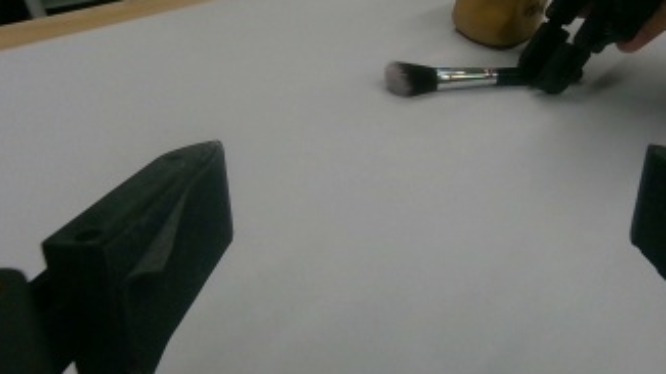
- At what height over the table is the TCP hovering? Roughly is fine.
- approximately 9cm
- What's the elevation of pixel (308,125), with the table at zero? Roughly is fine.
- approximately 0cm
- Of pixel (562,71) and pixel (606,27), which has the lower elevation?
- pixel (562,71)
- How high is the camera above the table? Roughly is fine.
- approximately 17cm
